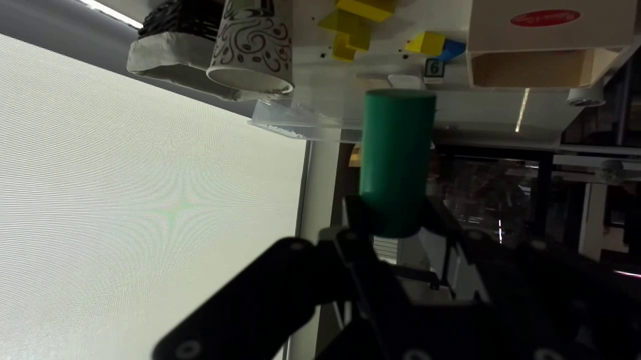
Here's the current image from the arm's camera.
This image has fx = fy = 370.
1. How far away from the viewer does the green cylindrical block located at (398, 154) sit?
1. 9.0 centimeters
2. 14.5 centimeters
2
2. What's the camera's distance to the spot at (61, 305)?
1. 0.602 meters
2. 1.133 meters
1
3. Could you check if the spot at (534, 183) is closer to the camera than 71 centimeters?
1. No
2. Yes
1
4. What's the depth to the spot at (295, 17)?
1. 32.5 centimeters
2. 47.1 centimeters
2
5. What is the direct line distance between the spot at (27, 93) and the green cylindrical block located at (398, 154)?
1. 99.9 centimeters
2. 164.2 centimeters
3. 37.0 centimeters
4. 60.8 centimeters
4
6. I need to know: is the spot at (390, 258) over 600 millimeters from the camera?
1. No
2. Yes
2
